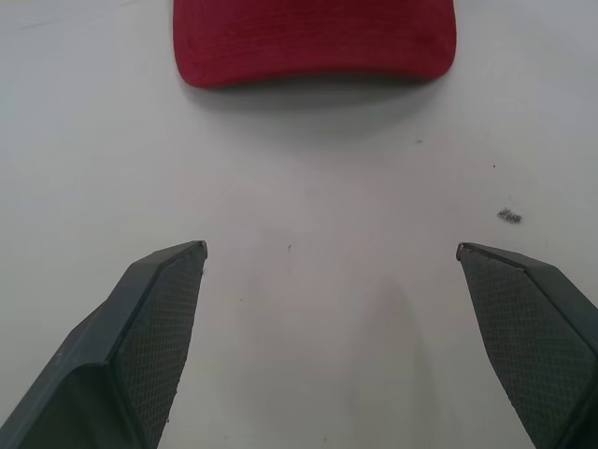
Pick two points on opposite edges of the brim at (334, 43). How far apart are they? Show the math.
Physical span ≈ 14.0 cm
Edge pixels: (174, 43), (455, 43)
Apparent span = 455 - 174 = 281 px
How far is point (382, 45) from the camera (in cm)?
15.7
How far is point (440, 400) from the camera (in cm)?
11.2
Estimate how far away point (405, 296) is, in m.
0.13
